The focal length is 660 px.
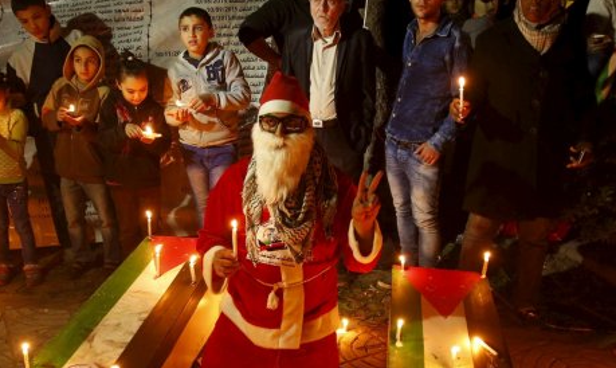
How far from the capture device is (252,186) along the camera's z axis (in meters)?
3.98

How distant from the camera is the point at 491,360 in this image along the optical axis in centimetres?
379

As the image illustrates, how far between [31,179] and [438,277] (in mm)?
4302

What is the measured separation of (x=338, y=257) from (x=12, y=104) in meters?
3.70

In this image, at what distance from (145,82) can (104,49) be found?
605 millimetres

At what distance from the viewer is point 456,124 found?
547 centimetres

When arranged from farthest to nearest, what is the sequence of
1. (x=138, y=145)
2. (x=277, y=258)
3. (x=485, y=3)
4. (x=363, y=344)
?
(x=485, y=3) → (x=138, y=145) → (x=363, y=344) → (x=277, y=258)

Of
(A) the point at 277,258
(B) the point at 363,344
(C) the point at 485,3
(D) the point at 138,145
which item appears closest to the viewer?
(A) the point at 277,258

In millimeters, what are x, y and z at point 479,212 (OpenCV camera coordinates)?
(1395, 244, 5390)

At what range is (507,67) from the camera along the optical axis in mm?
5089

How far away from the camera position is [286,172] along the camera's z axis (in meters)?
3.81

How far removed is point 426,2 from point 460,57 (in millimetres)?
501

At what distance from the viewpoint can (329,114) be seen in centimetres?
572

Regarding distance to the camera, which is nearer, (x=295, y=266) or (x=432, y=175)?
(x=295, y=266)

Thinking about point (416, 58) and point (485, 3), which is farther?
point (485, 3)

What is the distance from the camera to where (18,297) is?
19.5 ft

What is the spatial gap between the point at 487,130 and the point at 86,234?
3.94 m

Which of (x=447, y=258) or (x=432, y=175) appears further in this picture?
(x=447, y=258)

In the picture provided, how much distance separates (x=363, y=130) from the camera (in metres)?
5.84

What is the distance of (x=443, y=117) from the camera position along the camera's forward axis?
541 cm

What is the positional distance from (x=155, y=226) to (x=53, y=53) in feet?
6.35

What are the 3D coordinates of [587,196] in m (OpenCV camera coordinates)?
(2.50, 0.13, 5.98)

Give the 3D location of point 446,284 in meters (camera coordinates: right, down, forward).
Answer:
(0.98, 0.72, 4.66)
